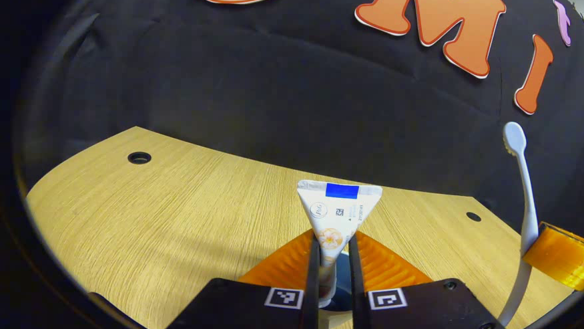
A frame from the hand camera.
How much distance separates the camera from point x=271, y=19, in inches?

13 inches.

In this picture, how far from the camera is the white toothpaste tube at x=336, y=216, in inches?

5 inches.

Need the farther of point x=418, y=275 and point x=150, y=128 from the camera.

Point x=150, y=128.

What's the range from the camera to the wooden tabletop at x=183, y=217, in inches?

11 inches.

